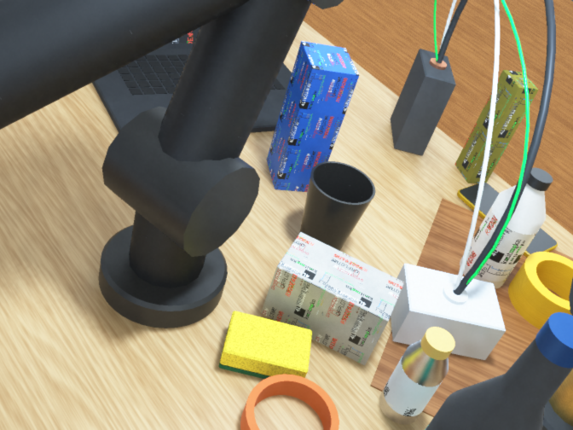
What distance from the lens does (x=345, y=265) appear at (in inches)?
29.00

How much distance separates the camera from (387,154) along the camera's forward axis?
3.553ft

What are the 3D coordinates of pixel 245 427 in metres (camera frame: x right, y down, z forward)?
(-0.038, 0.198, 0.628)

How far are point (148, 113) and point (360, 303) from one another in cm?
28.6

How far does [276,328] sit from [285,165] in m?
0.28

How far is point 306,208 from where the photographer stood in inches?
32.80

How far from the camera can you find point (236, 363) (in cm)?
68.0

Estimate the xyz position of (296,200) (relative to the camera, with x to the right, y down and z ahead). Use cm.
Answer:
(1.4, -2.1, 93.1)

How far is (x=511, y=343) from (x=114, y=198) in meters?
0.52

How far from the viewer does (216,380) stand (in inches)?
26.60

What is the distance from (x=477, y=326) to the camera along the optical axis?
747 millimetres

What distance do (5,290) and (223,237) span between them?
22.9cm

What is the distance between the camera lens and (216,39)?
575 mm

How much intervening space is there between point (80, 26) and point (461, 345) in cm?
53.5

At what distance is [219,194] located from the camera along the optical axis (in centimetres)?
61.8

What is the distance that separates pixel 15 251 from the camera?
0.74m

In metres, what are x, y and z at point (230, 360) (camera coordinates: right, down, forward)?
(-0.056, 0.146, 0.677)
